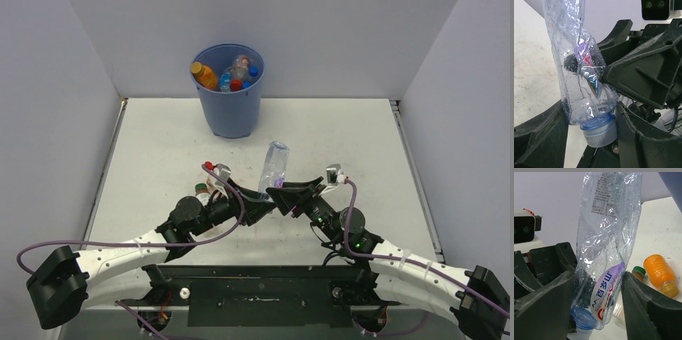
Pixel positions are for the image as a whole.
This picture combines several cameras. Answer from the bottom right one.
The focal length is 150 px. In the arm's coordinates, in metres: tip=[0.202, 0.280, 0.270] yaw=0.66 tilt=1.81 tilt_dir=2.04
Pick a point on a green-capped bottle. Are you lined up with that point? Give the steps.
Green-capped bottle: pixel (638, 271)
Where the gripper would land if lowered straight down: (597, 274)
Offset right in the image ~ -0.023 m (measured in the arm's xy plane; from this camera angle, the point appears right of the landing spot)
Offset up in the image ~ 0.243 m
Image right, in the arm's axes = (cos(yaw), sin(yaw)) = (cos(0.66), sin(0.66)) = (0.790, 0.613)
Image up, in the arm's axes = (-sin(yaw), cos(yaw)) = (-0.613, 0.790)
Move = offset right * image right + offset up * image up = -0.023 * (0.790, 0.613) + 0.243 * (-0.613, 0.790) = (-0.167, 0.178) m
Target = tip + move = (0.202, 0.280) + (-0.167, 0.178) = (0.035, 0.458) m
Distance to move = sqrt((-0.167)**2 + 0.178**2) = 0.244 m
Lined up (within 0.02 m)? 0.244 >= 0.02, so no
